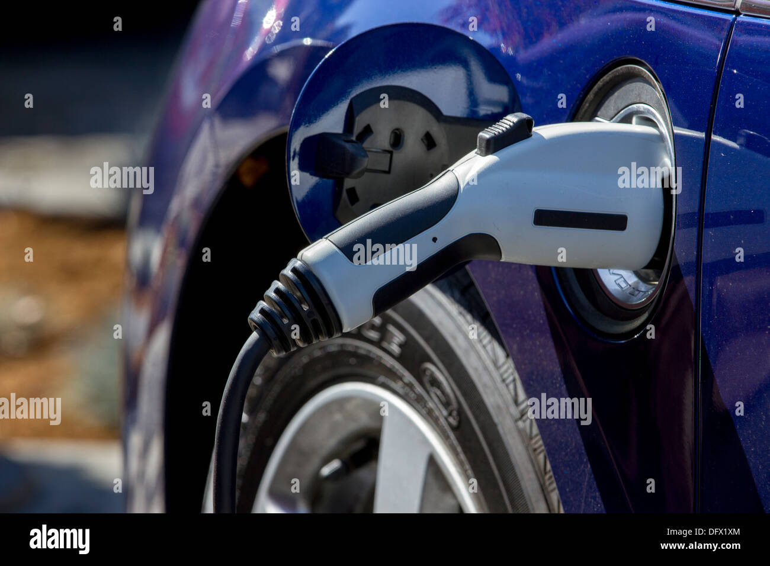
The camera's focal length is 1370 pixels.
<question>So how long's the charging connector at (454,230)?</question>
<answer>26.2 centimetres</answer>
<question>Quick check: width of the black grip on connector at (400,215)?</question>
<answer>2.3 centimetres</answer>
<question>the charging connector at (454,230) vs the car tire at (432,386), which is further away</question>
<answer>The car tire</answer>
